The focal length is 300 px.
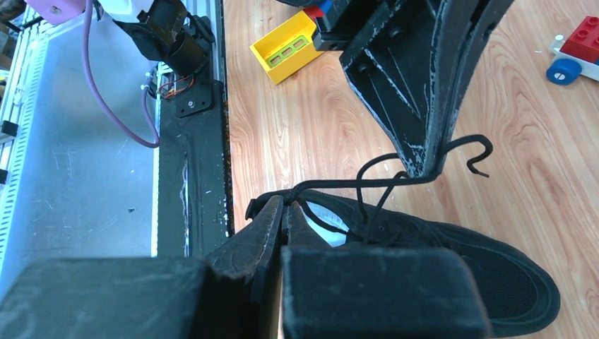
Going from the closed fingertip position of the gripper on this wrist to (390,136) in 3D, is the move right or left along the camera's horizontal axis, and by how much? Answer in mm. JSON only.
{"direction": "right", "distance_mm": 63}

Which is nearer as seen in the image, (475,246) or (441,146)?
(441,146)

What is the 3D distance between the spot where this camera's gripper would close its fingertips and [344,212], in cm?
13.1

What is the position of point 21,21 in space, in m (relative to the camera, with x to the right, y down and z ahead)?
(-0.749, -0.399, 0.821)

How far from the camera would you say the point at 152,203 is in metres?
0.470

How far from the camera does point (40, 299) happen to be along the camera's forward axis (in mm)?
32

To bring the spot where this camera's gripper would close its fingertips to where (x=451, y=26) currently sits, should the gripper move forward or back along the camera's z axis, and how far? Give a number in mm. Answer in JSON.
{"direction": "back", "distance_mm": 18}

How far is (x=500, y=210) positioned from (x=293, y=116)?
0.276 m

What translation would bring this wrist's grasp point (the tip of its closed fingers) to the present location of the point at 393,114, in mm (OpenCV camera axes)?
(63, -49, 27)

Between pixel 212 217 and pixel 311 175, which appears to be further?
pixel 212 217

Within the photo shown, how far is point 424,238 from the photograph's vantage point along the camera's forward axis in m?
0.258

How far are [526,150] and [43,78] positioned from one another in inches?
36.62

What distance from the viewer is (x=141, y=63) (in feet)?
1.928

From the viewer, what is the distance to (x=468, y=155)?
1.122ft

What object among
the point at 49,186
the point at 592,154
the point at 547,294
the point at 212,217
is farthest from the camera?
the point at 49,186

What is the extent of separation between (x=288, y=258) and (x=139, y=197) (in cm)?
51.5

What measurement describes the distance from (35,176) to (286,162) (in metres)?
0.531

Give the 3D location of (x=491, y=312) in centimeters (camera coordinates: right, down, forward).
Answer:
(15.8, 11.7, 24.2)

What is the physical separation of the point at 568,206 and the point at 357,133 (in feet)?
0.752

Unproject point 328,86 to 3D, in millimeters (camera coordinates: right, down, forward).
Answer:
(45, -116, 432)

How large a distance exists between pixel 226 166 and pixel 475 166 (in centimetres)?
32.7

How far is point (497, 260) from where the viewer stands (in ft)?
0.821

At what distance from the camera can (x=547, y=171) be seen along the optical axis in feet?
1.023

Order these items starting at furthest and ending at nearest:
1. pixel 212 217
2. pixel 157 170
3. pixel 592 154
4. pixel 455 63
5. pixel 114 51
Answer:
1. pixel 114 51
2. pixel 157 170
3. pixel 212 217
4. pixel 592 154
5. pixel 455 63

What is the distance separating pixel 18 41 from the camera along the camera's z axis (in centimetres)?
78.6

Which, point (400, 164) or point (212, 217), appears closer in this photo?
point (400, 164)

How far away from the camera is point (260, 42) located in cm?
45.8
